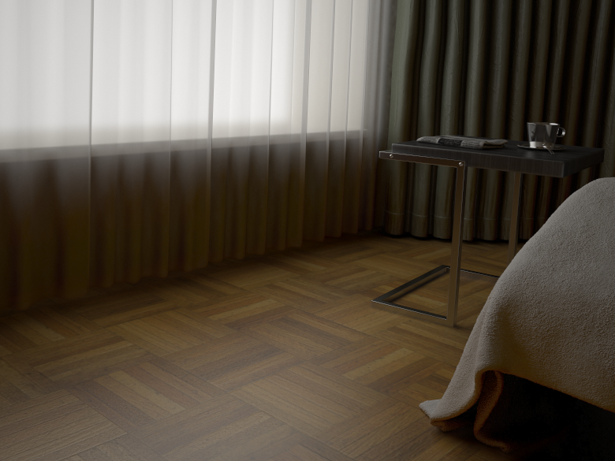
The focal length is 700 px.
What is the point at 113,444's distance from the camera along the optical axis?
1394 millimetres

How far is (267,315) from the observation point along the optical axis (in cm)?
211

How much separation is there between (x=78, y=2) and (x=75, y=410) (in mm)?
1094

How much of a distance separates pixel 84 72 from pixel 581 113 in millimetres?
2227

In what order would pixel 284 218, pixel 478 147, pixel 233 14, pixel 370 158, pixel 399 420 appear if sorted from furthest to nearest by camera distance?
pixel 370 158 → pixel 284 218 → pixel 233 14 → pixel 478 147 → pixel 399 420

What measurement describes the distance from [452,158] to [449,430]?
2.69ft

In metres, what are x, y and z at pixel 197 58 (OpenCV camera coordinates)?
(-0.36, -0.56, 2.23)

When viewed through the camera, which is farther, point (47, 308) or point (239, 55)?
point (239, 55)

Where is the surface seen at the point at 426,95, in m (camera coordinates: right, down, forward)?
(0.51, -0.58, 2.98)

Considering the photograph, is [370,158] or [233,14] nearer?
[233,14]

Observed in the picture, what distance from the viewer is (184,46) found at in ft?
7.30

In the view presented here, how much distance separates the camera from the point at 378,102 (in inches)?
117

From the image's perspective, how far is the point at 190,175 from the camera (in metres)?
2.30

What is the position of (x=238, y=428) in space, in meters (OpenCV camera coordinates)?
(-0.14, 0.40, 1.47)

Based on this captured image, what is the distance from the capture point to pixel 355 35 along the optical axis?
9.29 feet

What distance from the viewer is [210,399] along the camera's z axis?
158 centimetres

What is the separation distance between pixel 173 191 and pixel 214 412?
978 mm

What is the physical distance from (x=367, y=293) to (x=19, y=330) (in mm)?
1070

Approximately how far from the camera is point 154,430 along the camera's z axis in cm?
145

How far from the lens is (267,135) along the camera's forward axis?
2.52 m

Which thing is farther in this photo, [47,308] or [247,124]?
[247,124]

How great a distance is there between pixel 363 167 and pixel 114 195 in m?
1.25

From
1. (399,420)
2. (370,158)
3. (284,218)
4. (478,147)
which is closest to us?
(399,420)
